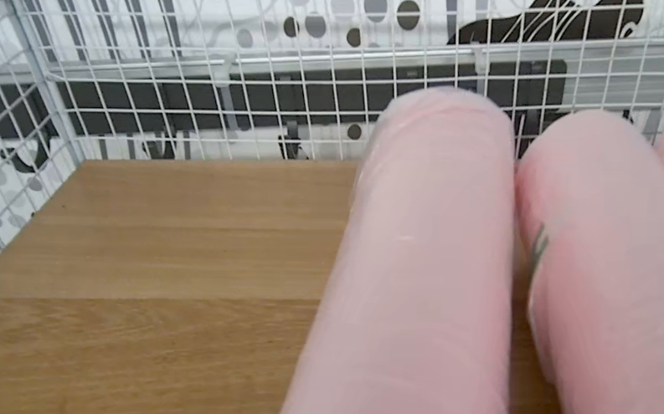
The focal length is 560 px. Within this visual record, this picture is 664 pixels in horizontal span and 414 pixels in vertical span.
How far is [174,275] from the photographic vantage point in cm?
21.0

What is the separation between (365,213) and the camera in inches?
5.91

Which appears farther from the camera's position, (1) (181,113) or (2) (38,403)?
(1) (181,113)

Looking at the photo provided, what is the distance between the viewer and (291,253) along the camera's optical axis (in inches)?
8.49

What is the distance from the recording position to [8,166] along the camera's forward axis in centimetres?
42.0

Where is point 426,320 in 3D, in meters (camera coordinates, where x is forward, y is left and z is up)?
(0.113, -0.020, -0.022)

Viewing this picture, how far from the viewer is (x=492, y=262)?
0.441 feet

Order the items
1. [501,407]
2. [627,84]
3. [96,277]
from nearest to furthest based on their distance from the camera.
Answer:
[501,407] → [96,277] → [627,84]

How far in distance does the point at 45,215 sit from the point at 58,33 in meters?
0.155

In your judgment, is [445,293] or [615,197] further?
[615,197]

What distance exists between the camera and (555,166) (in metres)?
0.165

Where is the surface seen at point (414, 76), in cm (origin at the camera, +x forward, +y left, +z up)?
(34.0, -5.0, 6.8)

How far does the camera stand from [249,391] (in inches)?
6.35

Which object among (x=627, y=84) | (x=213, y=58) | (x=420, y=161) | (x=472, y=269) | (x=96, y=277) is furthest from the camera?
(x=213, y=58)

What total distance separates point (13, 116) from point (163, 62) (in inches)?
3.33

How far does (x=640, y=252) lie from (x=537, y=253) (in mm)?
29

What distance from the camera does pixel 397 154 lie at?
0.554ft

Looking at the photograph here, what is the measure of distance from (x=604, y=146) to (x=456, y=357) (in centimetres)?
9.1

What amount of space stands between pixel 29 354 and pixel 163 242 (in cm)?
6.1

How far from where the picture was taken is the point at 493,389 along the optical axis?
106 mm

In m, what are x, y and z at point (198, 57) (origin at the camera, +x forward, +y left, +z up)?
(0.359, 0.074, 0.077)

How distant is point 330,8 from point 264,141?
0.297ft

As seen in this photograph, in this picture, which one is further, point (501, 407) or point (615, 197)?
point (615, 197)
